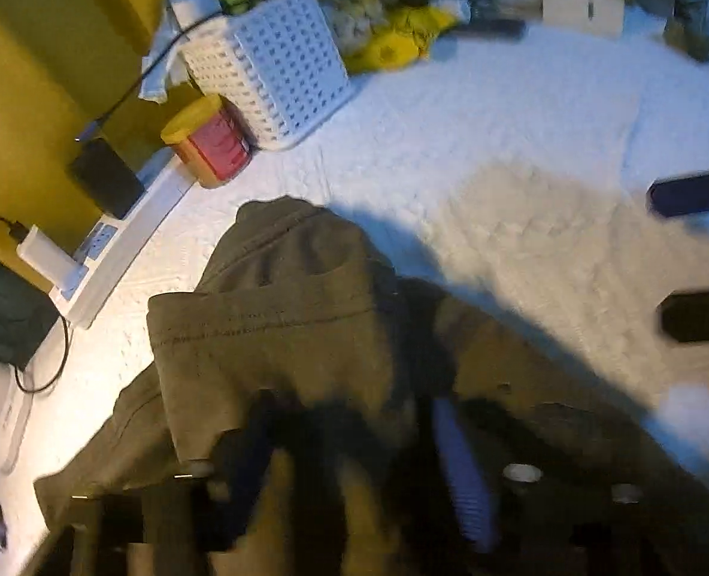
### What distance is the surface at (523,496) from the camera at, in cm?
~6.5 centimetres

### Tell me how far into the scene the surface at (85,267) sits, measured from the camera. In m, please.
~0.240 metres

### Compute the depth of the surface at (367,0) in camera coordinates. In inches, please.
~10.2 inches

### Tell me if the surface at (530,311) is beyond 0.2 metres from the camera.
no

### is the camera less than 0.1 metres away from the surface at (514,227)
no

